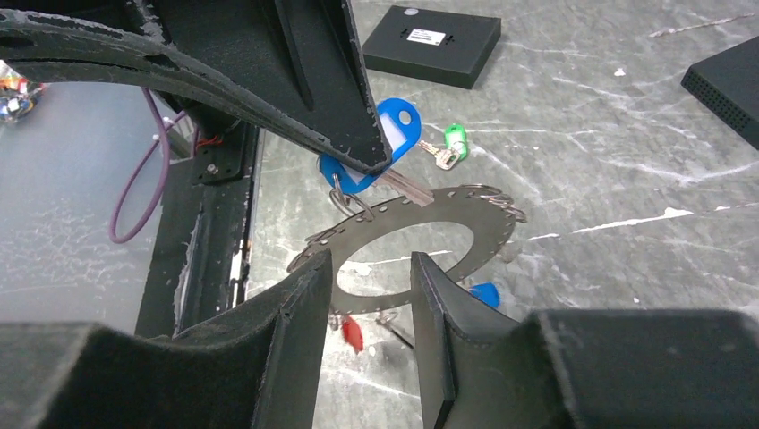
[request] Hey, the gripper's getting a bit close to the green-tagged key located at x=454, y=131 — which way should it scoot sideways to back off?
A) left B) right
[reply] A
[request] If the gripper's fingertips can go 0.095 metres, is the blue-tagged key located at x=396, y=111 close enough to reach in a straight line?
A) No B) Yes
[reply] B
